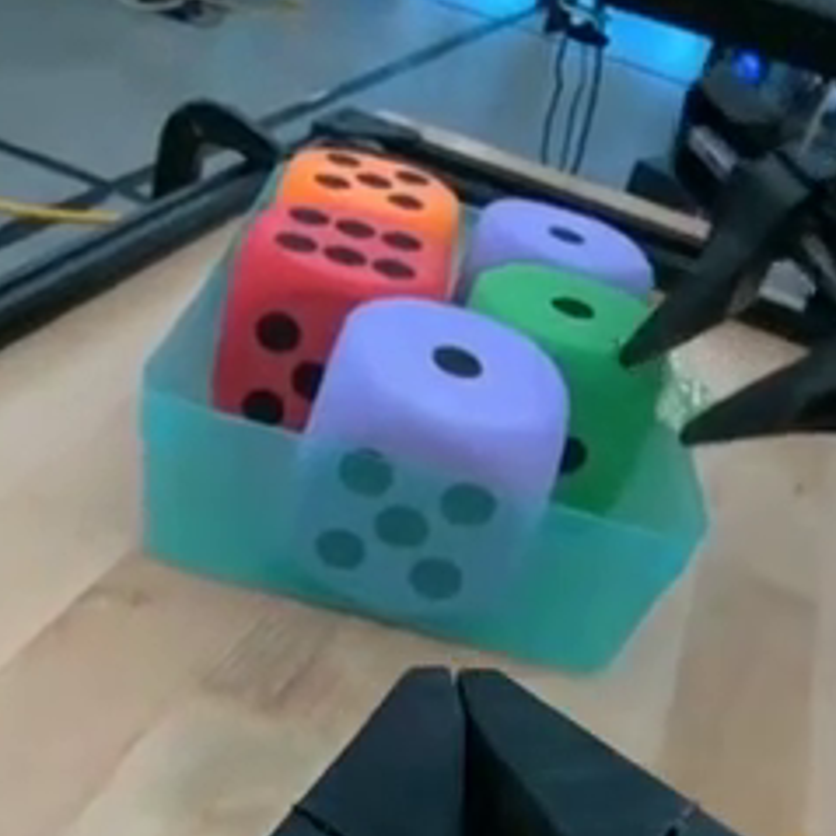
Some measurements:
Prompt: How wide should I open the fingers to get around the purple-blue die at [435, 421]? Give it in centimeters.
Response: 7.7 centimeters

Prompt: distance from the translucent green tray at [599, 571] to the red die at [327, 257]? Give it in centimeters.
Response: 15.4 centimeters

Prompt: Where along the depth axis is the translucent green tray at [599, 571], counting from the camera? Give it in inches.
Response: 13.9 inches

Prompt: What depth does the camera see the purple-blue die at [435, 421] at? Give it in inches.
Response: 13.2 inches

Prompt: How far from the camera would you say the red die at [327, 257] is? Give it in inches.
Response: 16.3 inches

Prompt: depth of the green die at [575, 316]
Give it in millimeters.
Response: 434 millimeters

